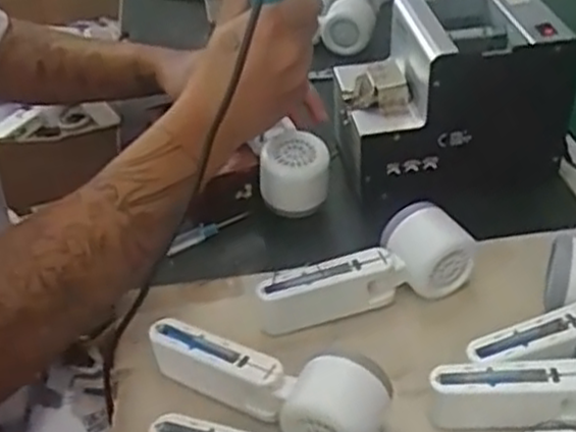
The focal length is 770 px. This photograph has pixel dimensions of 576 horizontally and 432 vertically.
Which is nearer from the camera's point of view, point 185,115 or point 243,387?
point 243,387

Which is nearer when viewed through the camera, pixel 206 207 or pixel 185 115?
pixel 185 115

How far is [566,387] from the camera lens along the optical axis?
47.9cm

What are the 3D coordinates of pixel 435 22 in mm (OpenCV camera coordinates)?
(128, -168, 668)

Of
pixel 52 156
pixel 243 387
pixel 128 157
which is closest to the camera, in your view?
pixel 243 387

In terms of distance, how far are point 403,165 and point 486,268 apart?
11.6 centimetres

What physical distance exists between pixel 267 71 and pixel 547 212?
340 millimetres

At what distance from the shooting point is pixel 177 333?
0.525 m

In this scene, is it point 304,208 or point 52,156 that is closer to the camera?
point 304,208

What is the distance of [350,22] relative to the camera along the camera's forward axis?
35.15 inches

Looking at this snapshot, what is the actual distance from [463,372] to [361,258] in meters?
0.119

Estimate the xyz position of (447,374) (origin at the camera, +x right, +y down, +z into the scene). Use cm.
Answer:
(10.1, 10.0, 48.7)

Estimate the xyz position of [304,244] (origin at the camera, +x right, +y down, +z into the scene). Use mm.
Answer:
(15, 25, 694)

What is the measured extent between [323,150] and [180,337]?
0.688 feet

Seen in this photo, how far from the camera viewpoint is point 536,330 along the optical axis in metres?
0.518

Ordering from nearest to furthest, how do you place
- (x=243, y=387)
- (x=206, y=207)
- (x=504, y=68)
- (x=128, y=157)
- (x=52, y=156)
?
(x=243, y=387), (x=128, y=157), (x=504, y=68), (x=206, y=207), (x=52, y=156)

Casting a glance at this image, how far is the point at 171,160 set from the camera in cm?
55.7

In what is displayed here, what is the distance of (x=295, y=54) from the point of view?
581mm

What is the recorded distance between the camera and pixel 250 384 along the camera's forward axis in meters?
0.487

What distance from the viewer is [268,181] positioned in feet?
2.096

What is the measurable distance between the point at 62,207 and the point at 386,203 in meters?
0.297

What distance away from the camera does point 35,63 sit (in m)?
0.772

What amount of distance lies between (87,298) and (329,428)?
179 mm
